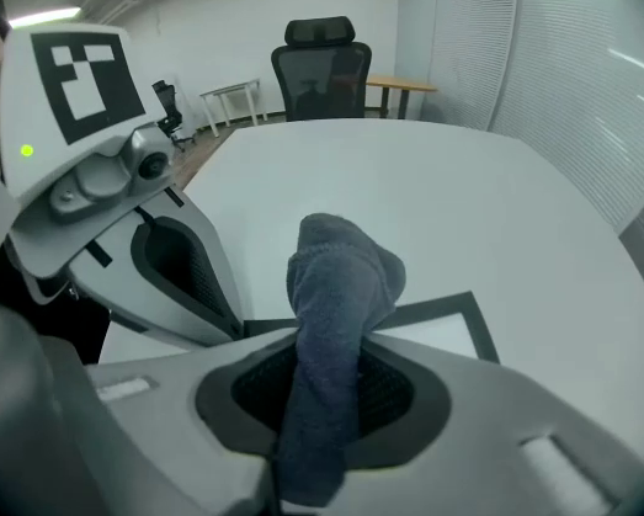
Depth reading at the spot at (262, 291)?
Answer: 16.0 cm.
For this image, is the camera closer to the spot at (292, 137) or not, when compared with the spot at (436, 157)?
Answer: No.
Estimate the distance between the camera and the spot at (347, 335).
Answer: 8.0 cm.
Who is nearer to the camera, the spot at (464, 95) or the spot at (454, 328)?
Answer: The spot at (454, 328).
In this picture, how far from the camera is the spot at (156, 256)?
Answer: 9.4 cm.
